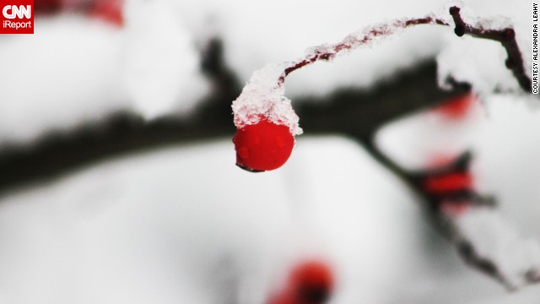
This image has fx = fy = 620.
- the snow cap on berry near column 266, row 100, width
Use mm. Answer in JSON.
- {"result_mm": 8}
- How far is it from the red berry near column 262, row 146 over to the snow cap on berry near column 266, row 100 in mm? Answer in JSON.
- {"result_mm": 8}
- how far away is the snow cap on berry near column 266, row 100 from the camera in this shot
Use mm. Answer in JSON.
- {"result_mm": 86}
